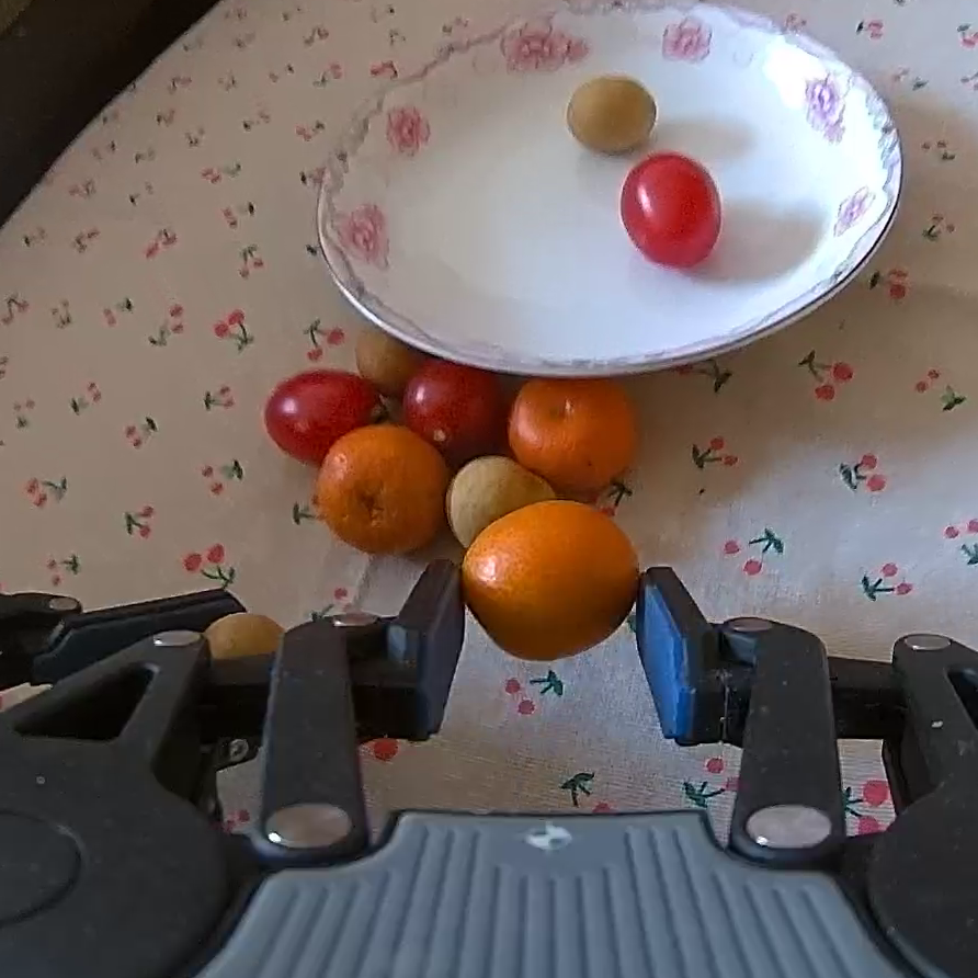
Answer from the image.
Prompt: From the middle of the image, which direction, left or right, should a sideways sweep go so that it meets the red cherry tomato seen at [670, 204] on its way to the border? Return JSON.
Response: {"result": "right"}

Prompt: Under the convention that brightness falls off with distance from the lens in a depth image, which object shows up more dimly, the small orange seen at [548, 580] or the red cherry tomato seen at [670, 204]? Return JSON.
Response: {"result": "the red cherry tomato"}

